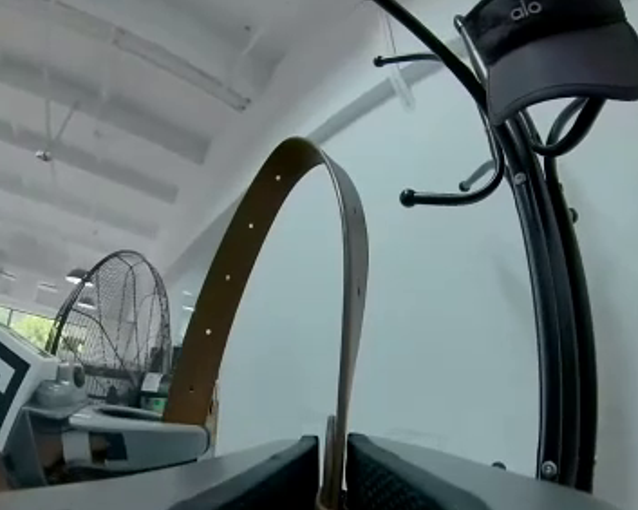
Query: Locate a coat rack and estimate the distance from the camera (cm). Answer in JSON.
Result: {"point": [553, 310], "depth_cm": 17}
